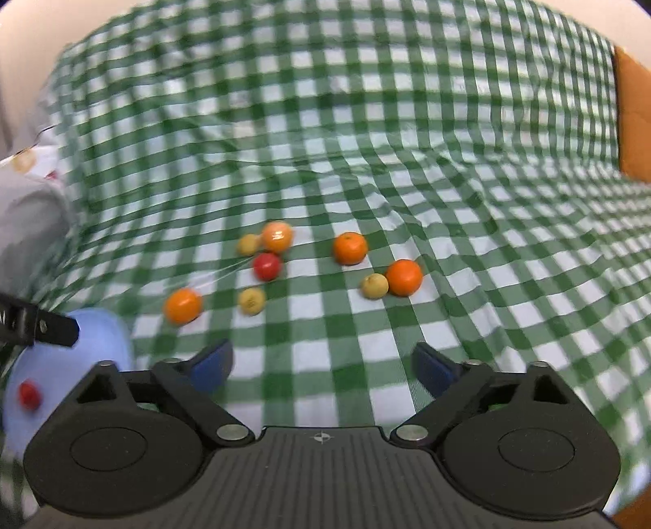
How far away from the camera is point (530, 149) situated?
1.704 ft

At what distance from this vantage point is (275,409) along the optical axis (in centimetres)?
21.8

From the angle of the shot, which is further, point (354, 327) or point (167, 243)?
point (167, 243)

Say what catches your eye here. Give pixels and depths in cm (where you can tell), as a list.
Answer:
- red fruit (29,396)
- light blue plate (97,337): 25.9 cm

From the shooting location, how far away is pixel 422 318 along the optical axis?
0.278 metres

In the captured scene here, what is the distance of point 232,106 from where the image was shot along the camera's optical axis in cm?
47.1

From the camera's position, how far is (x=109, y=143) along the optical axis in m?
0.446

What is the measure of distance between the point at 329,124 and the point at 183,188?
0.287 meters

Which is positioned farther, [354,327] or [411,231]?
[411,231]

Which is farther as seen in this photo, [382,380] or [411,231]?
[411,231]

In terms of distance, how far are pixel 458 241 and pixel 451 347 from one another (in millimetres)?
158

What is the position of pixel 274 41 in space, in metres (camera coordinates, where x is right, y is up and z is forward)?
(-0.086, 0.409, 0.418)

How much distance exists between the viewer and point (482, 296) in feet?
0.927

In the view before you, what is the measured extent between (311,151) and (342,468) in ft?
1.732

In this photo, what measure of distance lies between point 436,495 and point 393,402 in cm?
19.2

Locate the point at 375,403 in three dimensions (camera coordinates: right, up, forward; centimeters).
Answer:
(4.1, -10.1, 21.7)

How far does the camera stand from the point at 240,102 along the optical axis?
470 mm

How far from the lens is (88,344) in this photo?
25.4 cm
